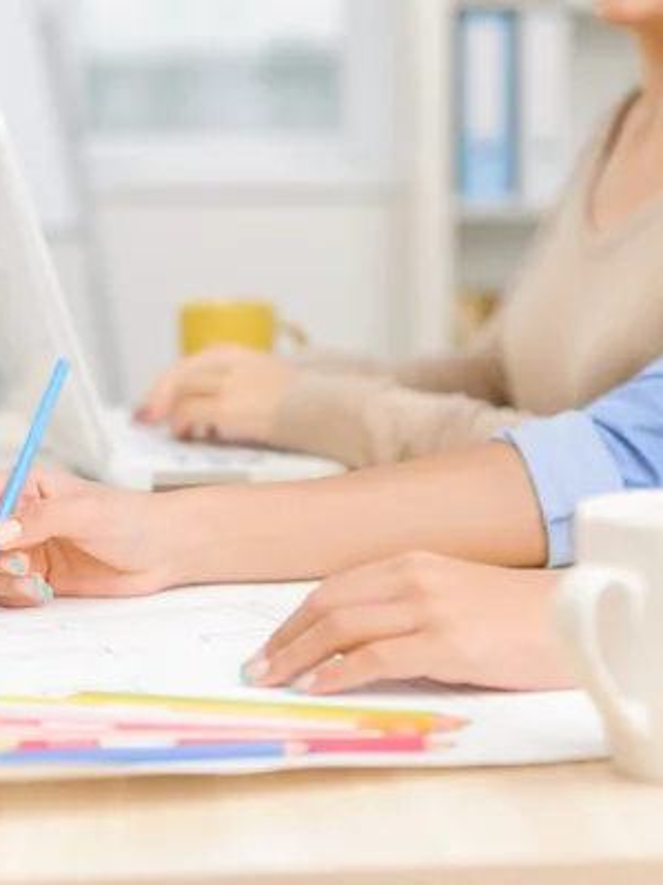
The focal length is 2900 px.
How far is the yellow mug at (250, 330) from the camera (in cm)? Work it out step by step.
Edges: (179, 338), (304, 331)
Actual size ~ 9.2 cm
Apparent size = sqrt((304 - 179)**2 + (338 - 331)**2) = 125 px
Depth = focal length * actual size / apparent size = 2900 * 9.2 / 125 = 213.4 cm
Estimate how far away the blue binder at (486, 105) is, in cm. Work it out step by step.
Edges: (488, 8), (488, 203)
Actual size ~ 25.8 cm
Apparent size = 203 - 8 = 195 px
Depth = focal length * actual size / apparent size = 2900 * 25.8 / 195 = 383.7 cm
